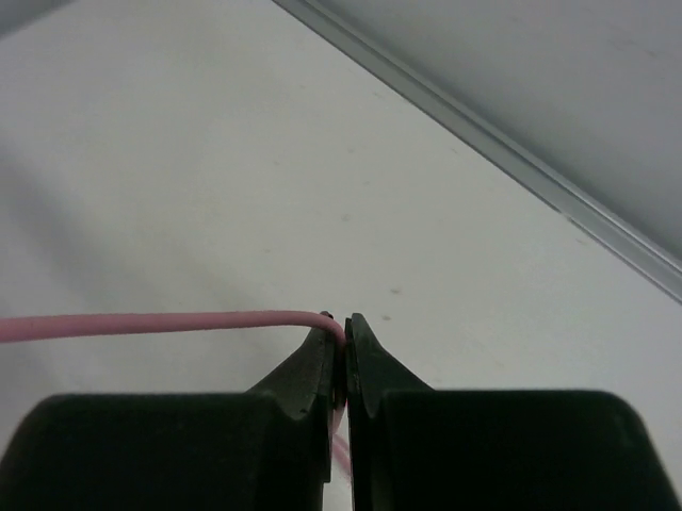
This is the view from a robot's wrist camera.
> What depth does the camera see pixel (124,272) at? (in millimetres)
388 mm
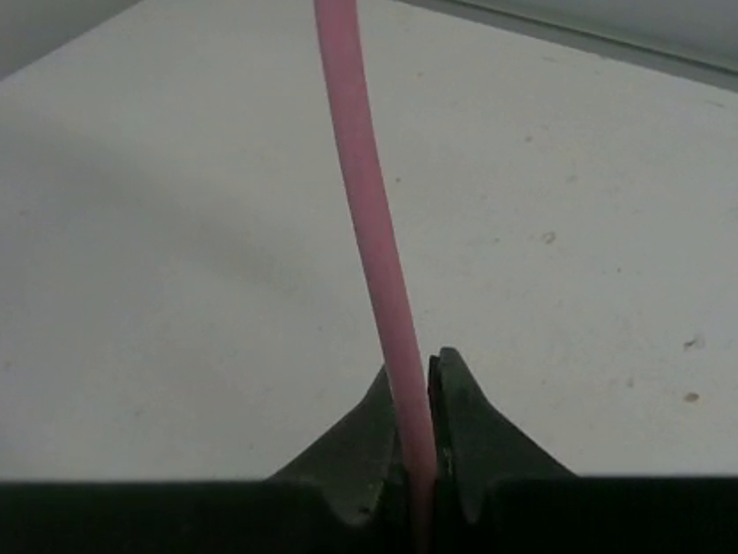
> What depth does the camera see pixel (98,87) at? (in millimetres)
539 mm
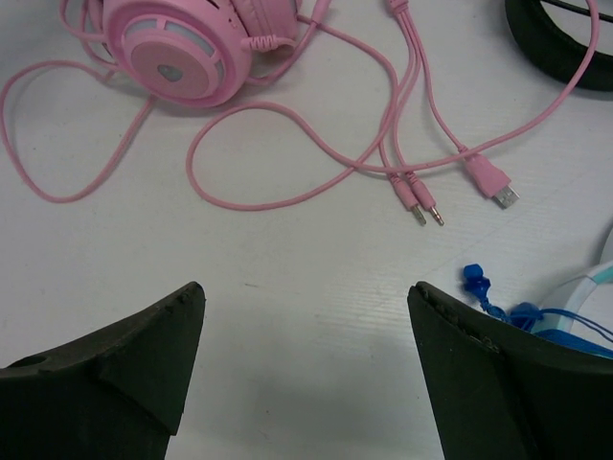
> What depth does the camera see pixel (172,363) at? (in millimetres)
113 mm
